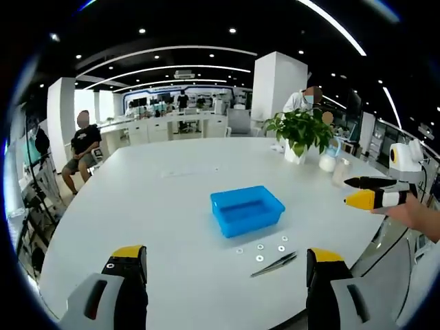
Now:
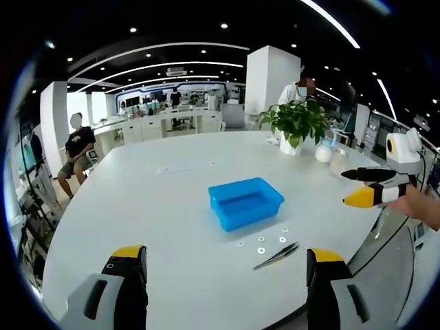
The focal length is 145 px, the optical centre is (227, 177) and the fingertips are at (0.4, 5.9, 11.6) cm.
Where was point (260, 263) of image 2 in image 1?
[258, 270]
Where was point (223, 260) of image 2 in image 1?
[222, 266]
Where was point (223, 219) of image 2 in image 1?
[224, 226]
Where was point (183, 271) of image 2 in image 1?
[183, 273]
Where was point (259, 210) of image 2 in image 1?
[260, 219]
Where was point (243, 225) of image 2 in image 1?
[243, 232]
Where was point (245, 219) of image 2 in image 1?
[245, 227]
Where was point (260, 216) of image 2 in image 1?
[260, 224]
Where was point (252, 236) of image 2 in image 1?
[252, 243]
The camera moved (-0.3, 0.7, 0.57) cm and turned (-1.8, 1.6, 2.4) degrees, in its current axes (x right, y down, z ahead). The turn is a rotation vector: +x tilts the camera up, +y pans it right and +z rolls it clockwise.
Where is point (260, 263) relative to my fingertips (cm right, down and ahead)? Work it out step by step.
In image 1: (258, 270)
Lens distortion: too large to triangulate
Depth ≈ 25.0 cm
Right of the camera ≈ 6.5 cm
Down from the camera ≈ 17.3 cm
From the fingertips = (right, down, depth) - fingertips = (6.5, 17.3, 25.0) - (0.4, 5.9, 11.6) = (6.1, 11.4, 13.4) cm
Between the fingers? no
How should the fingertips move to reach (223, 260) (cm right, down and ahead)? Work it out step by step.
In image 1: (222, 266)
Lens distortion: too large to triangulate
Depth ≈ 25.5 cm
Right of the camera ≈ -0.9 cm
Down from the camera ≈ 16.7 cm
From the fingertips = (right, down, depth) - fingertips = (-0.9, 16.7, 25.5) - (0.4, 5.9, 11.6) = (-1.3, 10.8, 13.9) cm
Between the fingers? no
